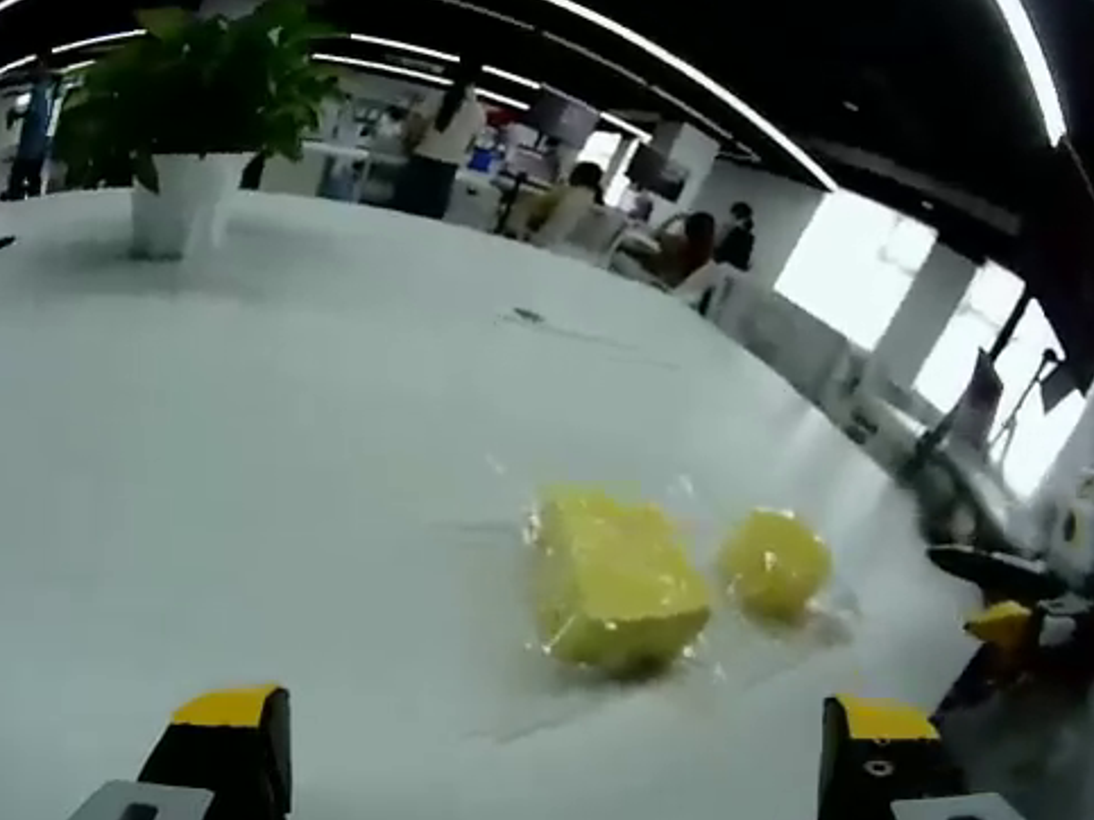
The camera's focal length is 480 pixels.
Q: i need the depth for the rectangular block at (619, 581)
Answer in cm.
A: 20.8 centimetres
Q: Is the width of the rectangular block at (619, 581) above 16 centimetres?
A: No
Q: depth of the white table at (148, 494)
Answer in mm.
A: 173 millimetres
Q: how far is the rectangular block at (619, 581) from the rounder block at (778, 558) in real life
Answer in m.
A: 0.135 metres
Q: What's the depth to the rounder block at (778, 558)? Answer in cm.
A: 28.1 centimetres
